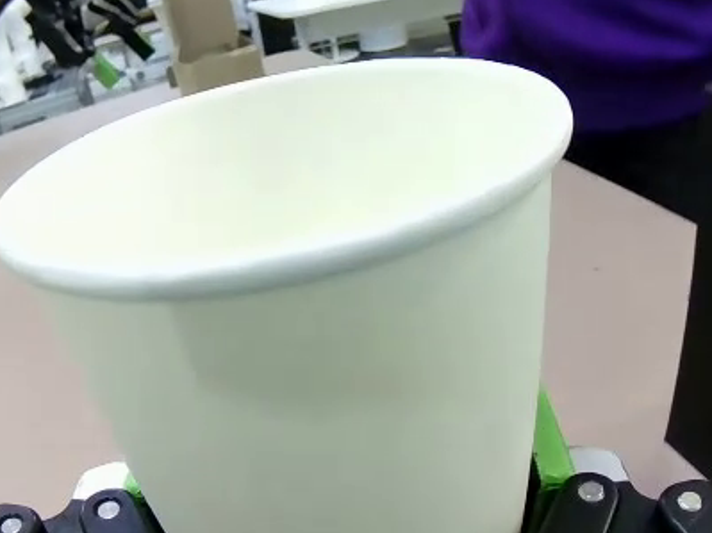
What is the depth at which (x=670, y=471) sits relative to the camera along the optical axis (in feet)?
0.74

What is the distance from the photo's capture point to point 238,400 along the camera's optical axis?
0.215ft

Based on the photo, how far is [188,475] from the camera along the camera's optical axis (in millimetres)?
76

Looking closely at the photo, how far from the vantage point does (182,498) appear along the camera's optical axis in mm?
80

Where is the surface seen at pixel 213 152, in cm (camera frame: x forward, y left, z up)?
(12.3, 2.8, 2.2)

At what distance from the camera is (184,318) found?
6.0cm

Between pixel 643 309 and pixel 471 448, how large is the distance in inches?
10.62

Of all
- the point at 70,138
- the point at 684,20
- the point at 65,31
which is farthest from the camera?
the point at 70,138

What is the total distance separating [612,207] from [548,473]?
34.0 cm

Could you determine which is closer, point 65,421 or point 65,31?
point 65,421

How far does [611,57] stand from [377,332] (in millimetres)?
498

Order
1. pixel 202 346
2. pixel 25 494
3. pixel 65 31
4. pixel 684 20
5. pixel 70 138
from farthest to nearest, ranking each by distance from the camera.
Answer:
pixel 70 138 > pixel 65 31 > pixel 684 20 > pixel 25 494 > pixel 202 346

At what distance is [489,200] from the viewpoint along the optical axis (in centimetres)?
6.2

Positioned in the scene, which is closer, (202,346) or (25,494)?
(202,346)

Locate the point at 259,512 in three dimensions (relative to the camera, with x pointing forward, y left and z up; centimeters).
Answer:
(7.6, 1.2, -3.1)

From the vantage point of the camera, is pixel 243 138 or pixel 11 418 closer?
pixel 243 138

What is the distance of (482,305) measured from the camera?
6.9 centimetres

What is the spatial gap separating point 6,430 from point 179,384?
30.4 cm

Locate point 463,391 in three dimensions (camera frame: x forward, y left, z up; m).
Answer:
(0.073, -0.012, -0.014)

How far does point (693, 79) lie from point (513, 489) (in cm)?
50.0

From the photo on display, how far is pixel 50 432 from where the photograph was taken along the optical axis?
0.30m

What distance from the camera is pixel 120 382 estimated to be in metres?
0.07
